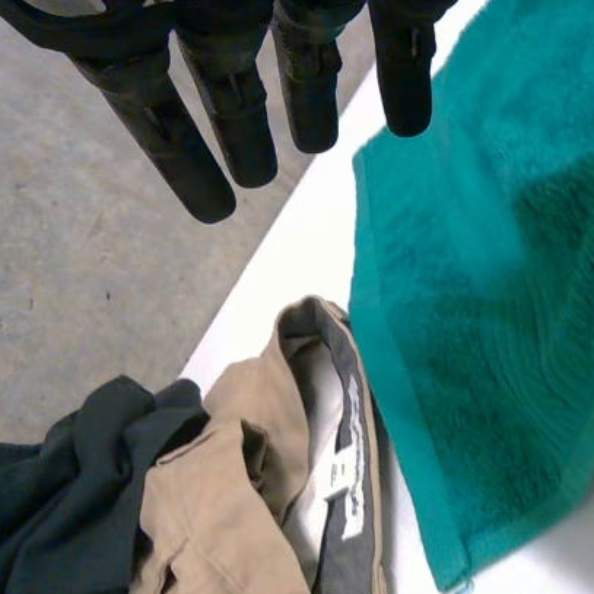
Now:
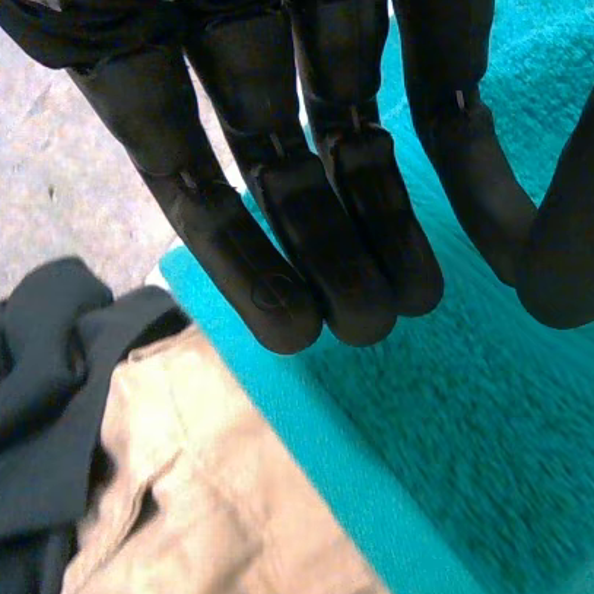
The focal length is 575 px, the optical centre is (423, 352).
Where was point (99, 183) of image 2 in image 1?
[146, 283]
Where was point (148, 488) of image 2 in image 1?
[168, 565]
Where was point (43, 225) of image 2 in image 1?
[103, 324]
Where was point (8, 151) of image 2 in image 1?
[73, 268]
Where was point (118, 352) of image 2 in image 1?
[151, 457]
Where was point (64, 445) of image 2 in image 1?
[116, 529]
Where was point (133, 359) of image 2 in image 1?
[159, 464]
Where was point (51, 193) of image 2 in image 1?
[108, 297]
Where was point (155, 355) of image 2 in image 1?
[174, 461]
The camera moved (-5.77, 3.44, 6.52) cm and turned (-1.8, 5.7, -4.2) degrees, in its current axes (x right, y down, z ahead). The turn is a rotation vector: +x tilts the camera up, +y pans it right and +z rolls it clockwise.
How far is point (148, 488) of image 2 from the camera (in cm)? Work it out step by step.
Match in image 1: (168, 565)
Lens distortion: small
With the camera's turn undone = (168, 565) rotated by (1.8, -5.7, 4.2) degrees = (84, 533)
Shift in x = 84 − 148 = -64 px
Pixels from centre = 84 − 423 = -339 px
Depth = (focal length × move right − pixels from centre × move ahead) ÷ shift = (575 × (-5.77) − (-339) × 6.52) ÷ (-64) = (-3317.75 − (-2210.28)) ÷ (-64) = -1107.47 ÷ (-64) = 17.3 cm
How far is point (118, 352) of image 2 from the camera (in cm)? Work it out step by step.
Match in image 1: (151, 457)
Lens distortion: small
With the camera's turn undone = (151, 457) rotated by (1.8, -5.7, 4.2) degrees = (72, 420)
Shift in y = 420 − 352 = 68 px
Pixels from centre = 420 − 352 = 68 px
Depth = (focal length × move down − pixels from centre × move ahead) ÷ shift = (575 × 3.44 − 68 × 6.52) ÷ 68 = (1978 − 443.36) ÷ 68 = 1534.64 ÷ 68 = 22.6 cm
